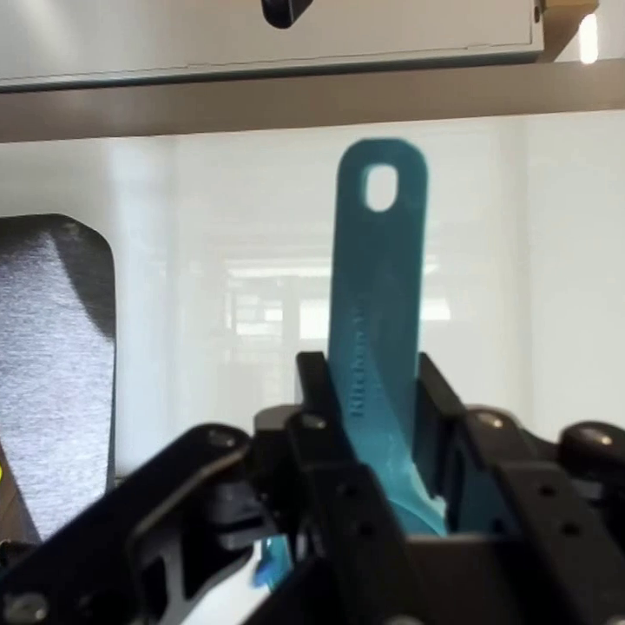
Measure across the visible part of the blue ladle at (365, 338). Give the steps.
True size ≈ 2.2 cm
Edges: (329, 340), (417, 336)
Size in the image = √((417 - 329)² + (340 - 336)²) = 88 px
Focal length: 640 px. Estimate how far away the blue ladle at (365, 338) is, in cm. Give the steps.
Depth = focal length × true size / size in the image = 640 × 2.2 / 88 = 16.0 cm
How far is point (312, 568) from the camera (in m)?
0.089
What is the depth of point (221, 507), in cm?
11.6
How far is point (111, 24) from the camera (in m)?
1.612
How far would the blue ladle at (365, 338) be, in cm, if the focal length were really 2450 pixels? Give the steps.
Depth = focal length × true size / size in the image = 2450 × 2.2 / 88 = 61.2 cm
